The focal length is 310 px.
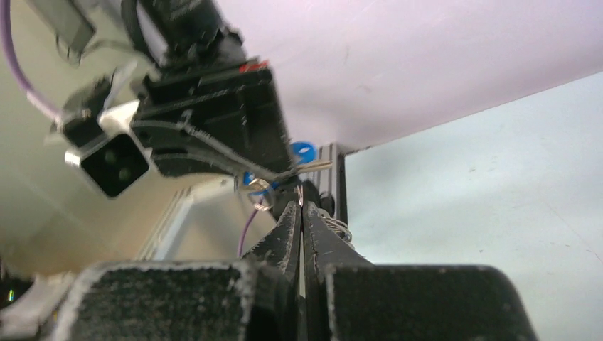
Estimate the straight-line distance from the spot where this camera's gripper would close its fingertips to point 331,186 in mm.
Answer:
532

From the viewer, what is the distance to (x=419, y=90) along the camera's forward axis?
27.82 inches

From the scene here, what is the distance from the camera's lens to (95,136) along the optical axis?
0.713ft

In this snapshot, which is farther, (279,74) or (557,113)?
(279,74)

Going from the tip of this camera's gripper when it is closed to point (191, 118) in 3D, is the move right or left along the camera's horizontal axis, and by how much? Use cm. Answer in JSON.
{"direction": "left", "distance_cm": 7.3}

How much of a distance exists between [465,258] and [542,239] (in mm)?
97

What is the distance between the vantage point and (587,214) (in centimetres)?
39.7

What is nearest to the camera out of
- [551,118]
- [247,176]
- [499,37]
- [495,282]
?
[495,282]

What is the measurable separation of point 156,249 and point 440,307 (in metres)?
0.895

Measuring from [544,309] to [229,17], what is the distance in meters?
0.718

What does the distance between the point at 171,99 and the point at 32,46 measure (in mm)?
951

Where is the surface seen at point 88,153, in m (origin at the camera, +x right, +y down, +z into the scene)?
(-0.150, -0.013, 0.211)

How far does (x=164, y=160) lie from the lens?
0.714 feet

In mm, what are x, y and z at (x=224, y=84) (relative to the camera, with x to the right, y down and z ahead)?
(-52, -57, 200)

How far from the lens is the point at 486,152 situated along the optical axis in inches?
21.86

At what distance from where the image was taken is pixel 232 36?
30.0 centimetres

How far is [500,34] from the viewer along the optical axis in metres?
0.617

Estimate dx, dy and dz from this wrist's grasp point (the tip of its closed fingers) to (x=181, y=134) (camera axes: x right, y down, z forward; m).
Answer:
(-0.077, -0.041, 0.044)

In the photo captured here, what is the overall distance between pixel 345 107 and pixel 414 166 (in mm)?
235

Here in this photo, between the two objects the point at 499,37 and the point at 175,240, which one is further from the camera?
the point at 175,240

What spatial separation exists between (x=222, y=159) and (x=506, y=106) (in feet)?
2.142

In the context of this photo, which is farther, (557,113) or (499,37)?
(499,37)

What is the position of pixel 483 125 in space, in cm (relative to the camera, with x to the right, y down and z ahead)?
(36.2, -9.4, 61.1)

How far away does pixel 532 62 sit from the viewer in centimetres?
64.5

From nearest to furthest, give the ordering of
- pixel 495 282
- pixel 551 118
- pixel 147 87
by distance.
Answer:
1. pixel 495 282
2. pixel 147 87
3. pixel 551 118

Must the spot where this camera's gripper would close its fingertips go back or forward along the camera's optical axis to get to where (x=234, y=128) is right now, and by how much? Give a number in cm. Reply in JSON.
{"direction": "forward", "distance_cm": 4.2}

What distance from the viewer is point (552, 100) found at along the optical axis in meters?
0.577
